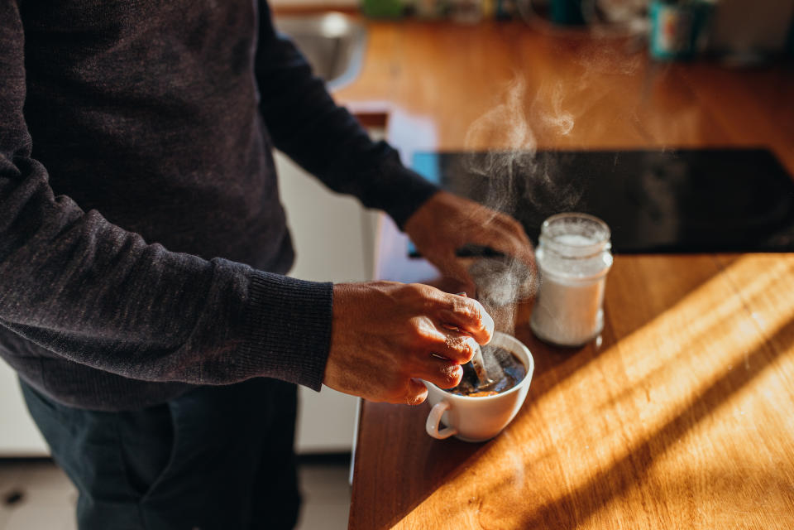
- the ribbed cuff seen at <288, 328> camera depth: 33.6 inches
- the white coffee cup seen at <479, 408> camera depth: 35.1 inches
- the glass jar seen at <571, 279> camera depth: 39.2 inches
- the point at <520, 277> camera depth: 41.4 inches
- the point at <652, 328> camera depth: 41.1 inches
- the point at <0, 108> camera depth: 31.7 inches
